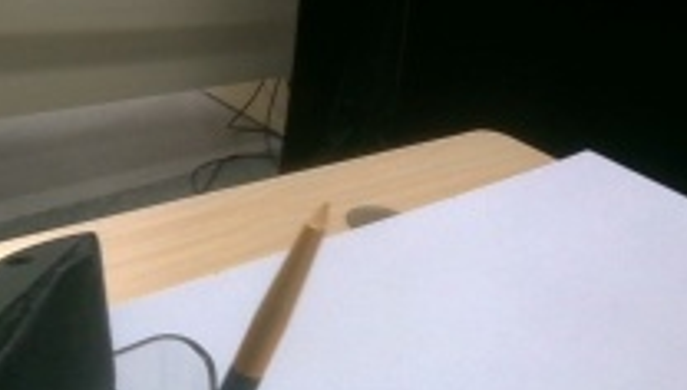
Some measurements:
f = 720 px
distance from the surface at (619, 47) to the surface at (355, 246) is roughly 41.5 inches
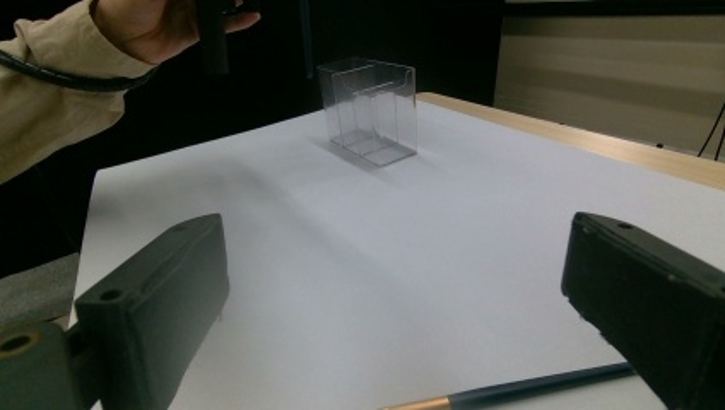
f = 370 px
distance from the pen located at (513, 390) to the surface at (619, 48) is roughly 54.3 inches
